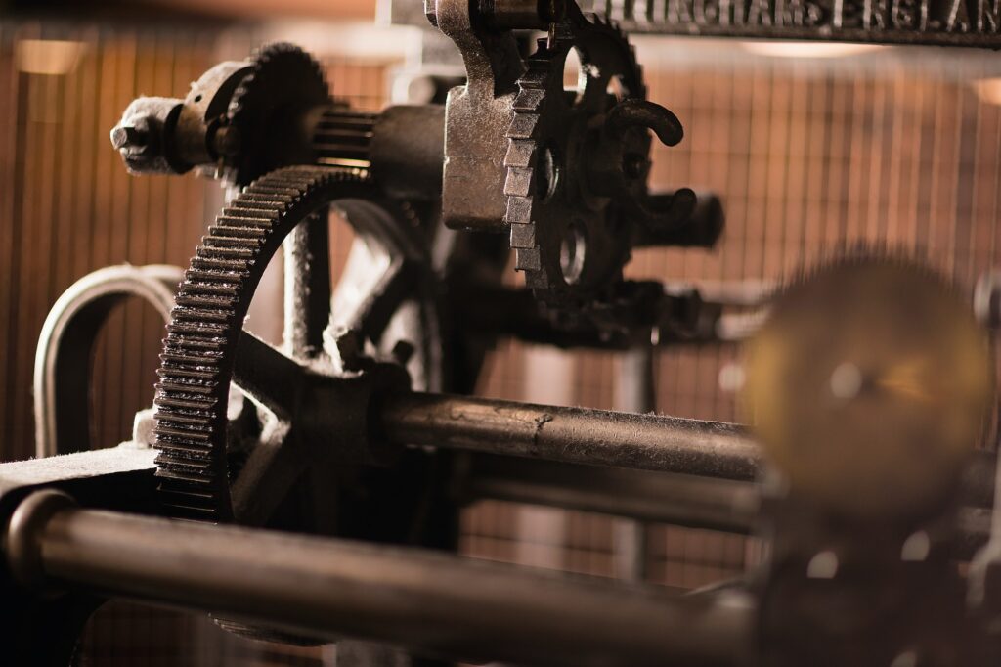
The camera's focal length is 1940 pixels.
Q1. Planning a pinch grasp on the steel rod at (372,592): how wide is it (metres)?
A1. 0.042 m

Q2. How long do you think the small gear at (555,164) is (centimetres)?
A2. 18.6 cm

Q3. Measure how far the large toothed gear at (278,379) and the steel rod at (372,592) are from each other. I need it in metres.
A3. 0.340 m

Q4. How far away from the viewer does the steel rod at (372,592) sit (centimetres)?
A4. 89.8 cm

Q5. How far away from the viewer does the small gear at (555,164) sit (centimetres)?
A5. 118.9 cm

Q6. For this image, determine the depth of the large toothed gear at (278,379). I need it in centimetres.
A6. 121.6 cm

